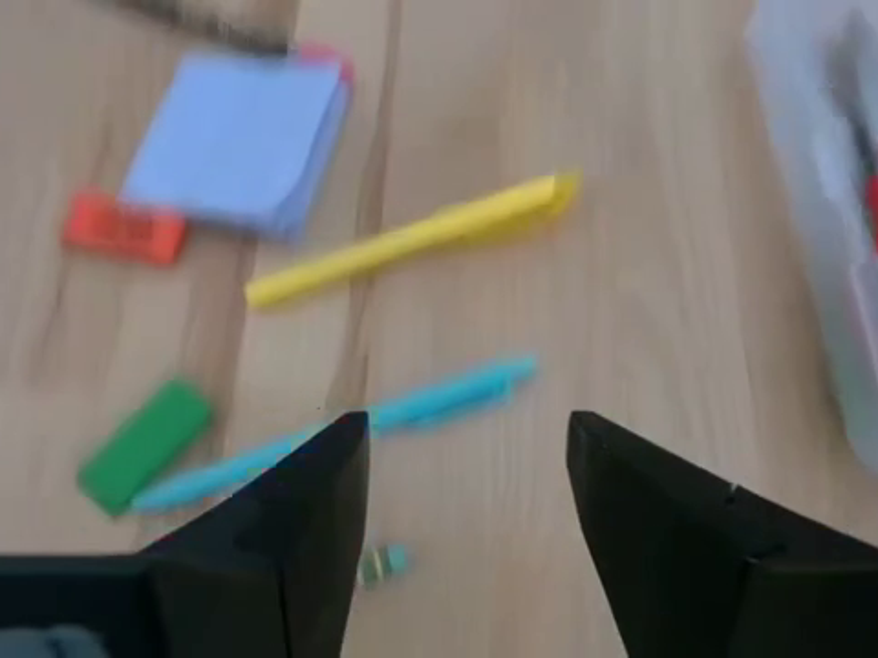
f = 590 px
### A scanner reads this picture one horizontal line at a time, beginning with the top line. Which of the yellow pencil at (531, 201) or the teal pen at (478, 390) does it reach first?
the yellow pencil

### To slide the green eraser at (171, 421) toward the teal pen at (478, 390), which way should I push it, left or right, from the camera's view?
right

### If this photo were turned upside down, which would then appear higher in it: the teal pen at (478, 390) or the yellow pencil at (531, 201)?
the teal pen

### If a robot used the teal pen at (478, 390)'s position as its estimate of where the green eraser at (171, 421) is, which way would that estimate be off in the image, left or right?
right

